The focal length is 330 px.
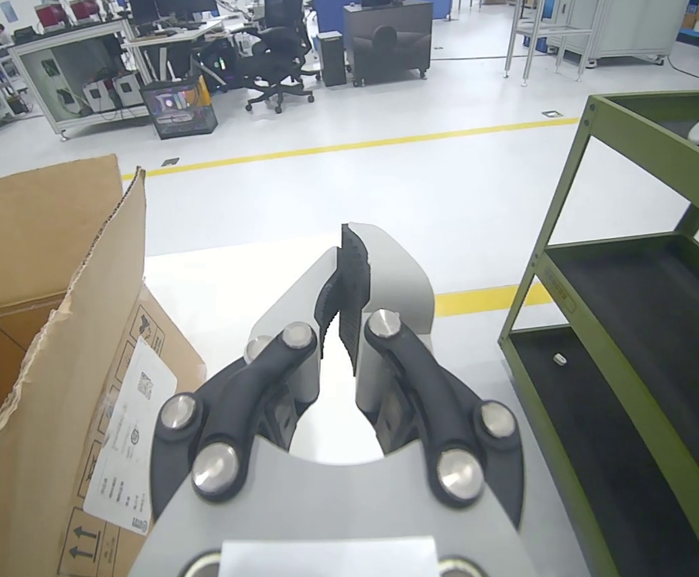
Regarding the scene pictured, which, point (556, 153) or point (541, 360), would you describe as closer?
point (541, 360)

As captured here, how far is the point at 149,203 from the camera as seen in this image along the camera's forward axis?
198.3cm

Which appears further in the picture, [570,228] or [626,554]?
[570,228]

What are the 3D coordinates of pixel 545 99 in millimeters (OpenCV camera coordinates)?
(1715, -1632, 2577)

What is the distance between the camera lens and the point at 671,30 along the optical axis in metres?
2.587

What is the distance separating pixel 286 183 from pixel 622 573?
2.100 meters

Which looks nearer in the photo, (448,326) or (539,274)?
(539,274)

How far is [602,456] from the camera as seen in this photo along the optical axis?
728mm

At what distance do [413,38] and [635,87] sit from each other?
2.087m

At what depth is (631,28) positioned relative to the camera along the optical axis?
2.584m

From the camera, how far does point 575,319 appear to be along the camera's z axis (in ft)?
2.001

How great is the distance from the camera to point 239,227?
173.3cm

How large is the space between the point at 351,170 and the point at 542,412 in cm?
174.5

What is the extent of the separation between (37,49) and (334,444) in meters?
4.027

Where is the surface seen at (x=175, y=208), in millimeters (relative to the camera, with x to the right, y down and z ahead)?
(-1084, -486, 1919)

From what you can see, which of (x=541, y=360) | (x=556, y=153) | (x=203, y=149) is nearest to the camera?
(x=541, y=360)

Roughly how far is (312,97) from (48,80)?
2.408 meters

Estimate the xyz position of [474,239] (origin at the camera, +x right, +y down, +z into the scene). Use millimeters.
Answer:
(573, -228, 1492)

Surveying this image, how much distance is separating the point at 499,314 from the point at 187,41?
342.0 centimetres

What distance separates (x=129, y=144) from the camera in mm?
2734

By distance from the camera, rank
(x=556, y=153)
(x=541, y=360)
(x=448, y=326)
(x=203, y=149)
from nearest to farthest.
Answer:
(x=541, y=360) → (x=448, y=326) → (x=556, y=153) → (x=203, y=149)

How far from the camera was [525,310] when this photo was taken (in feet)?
3.812

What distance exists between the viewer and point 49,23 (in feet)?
7.905
